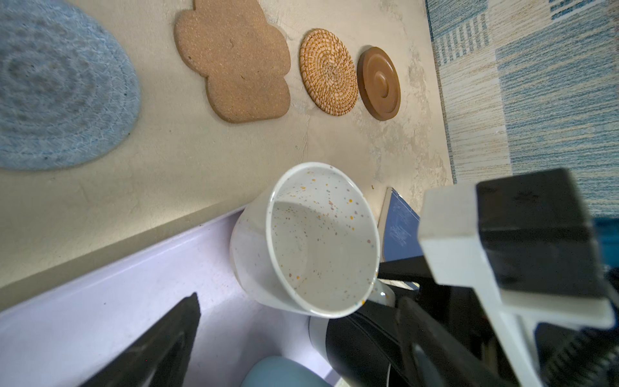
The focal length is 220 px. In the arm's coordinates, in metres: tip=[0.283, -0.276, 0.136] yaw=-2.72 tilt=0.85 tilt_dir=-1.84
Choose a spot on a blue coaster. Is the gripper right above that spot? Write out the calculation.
Blue coaster: at (69, 87)
Spot straight below the gripper: (214, 266)
Gap right in the image ≈ -0.100 m
Gap up in the image ≈ 0.116 m
Image right, in the arm's axes = (cos(yaw), sin(yaw)) = (cos(-2.72), sin(-2.72)) = (-0.912, -0.409)
Image up, in the arm's axes = (-sin(yaw), cos(yaw)) = (0.409, -0.912)
Move = gap right × image right + gap up × image up = -0.100 × (-0.912, -0.409) + 0.116 × (0.409, -0.912) = (0.139, -0.065) m
New position = tip + move = (0.283, -0.276) + (0.139, -0.065) = (0.422, -0.341) m
Length of the move = √(0.139² + (-0.065)²) = 0.153 m
Lined up (within 0.02 m)? 0.153 ≥ 0.02, so no
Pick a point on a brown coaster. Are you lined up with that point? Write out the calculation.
Brown coaster: at (233, 49)
Spot straight below the gripper: (214, 266)
Gap right in the image ≈ 0.004 m
Gap up in the image ≈ 0.190 m
Image right, in the arm's axes = (cos(yaw), sin(yaw)) = (cos(-2.72), sin(-2.72)) = (-0.912, -0.409)
Image up, in the arm's axes = (-sin(yaw), cos(yaw)) = (0.409, -0.912)
Move = gap right × image right + gap up × image up = 0.004 × (-0.912, -0.409) + 0.190 × (0.409, -0.912) = (0.074, -0.175) m
New position = tip + move = (0.283, -0.276) + (0.074, -0.175) = (0.357, -0.451) m
Length of the move = √(0.074² + (-0.175)²) = 0.190 m
Lined up (within 0.02 m)? 0.190 ≥ 0.02, so no
